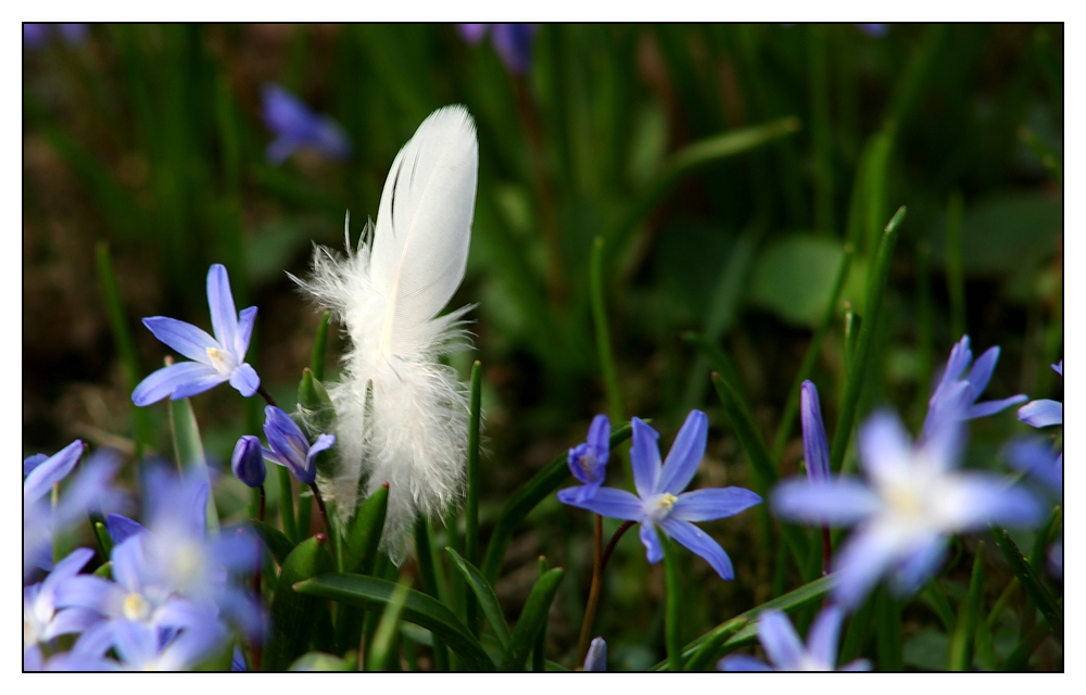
| the feather quill shaft measured width | 3cm |
| distance from camera to the out-of-focus blue blossom at (903, 505) | 17cm |
| the feather quill shaft tip-to-tip length | 8cm |
| the out-of-focus blue blossom at (903, 505) span | 3cm |
| the feather quill shaft z-depth | 22cm |
